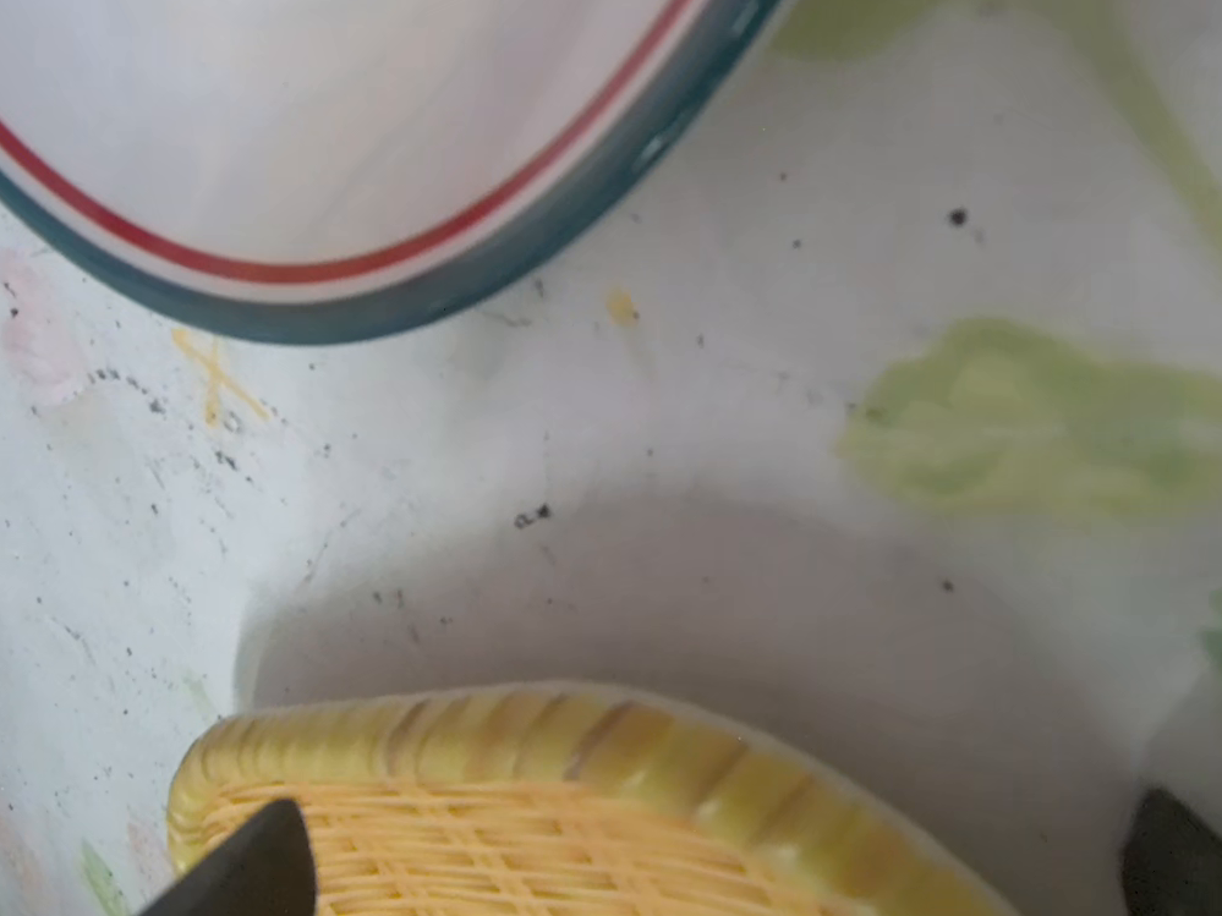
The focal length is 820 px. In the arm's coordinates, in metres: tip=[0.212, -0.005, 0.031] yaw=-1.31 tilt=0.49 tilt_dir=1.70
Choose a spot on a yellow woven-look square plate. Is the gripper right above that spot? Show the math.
Yellow woven-look square plate: at (580, 868)
Going straight down, the gripper lands at: (722, 834)
Offset right in the image ≈ -0.021 m
Offset up in the image ≈ -0.018 m
Image right, in the arm's axes = (cos(yaw), sin(yaw)) = (cos(-1.31), sin(-1.31)) = (0.258, -0.966)
Image up, in the arm's axes = (-sin(yaw), cos(yaw)) = (0.966, 0.258)
Move = offset right · image right + offset up · image up = -0.021 · (0.258, -0.966) + (-0.018) · (0.966, 0.258) = (-0.023, 0.016) m
New position = tip + move = (0.212, -0.005) + (-0.023, 0.016) = (0.189, 0.011) m
Length of the move = √((-0.023)² + 0.016²) = 0.028 m
Lined up (within 0.02 m)? 0.028 ≥ 0.02, so no
